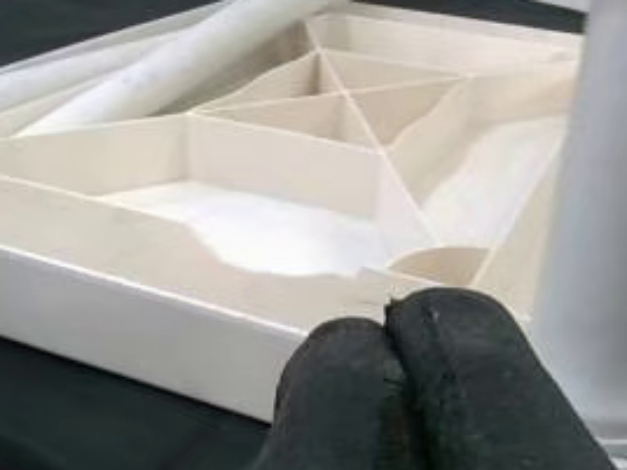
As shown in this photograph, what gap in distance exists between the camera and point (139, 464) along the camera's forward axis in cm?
25.3

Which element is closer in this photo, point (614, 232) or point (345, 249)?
point (614, 232)

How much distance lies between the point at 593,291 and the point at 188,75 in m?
0.284

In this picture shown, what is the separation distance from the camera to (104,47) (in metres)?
0.463

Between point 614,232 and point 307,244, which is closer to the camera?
point 614,232

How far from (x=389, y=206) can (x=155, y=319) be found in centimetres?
12.8

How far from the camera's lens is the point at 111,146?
1.267 ft

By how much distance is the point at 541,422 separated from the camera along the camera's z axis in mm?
70

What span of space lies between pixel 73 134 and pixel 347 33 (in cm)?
25.1

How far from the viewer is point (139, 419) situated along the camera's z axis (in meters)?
0.271

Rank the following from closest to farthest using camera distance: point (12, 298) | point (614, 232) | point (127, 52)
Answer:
1. point (614, 232)
2. point (12, 298)
3. point (127, 52)

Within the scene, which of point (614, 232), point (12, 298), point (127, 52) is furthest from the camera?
point (127, 52)

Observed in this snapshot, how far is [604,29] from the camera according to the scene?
7.88 inches

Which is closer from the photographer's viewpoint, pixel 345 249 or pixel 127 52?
pixel 345 249

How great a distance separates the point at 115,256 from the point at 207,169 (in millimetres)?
122

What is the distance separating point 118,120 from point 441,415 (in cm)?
36.7

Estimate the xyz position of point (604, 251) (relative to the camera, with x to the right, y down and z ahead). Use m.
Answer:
(0.068, 0.004, 0.218)

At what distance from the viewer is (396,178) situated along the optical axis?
0.367 meters

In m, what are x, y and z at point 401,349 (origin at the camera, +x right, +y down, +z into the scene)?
(0.008, 0.010, 0.084)

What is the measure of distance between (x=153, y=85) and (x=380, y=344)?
372 millimetres

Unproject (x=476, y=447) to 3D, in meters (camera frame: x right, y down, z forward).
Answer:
(0.012, 0.015, 0.067)

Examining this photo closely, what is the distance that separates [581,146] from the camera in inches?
8.48

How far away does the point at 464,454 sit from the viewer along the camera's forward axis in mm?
67
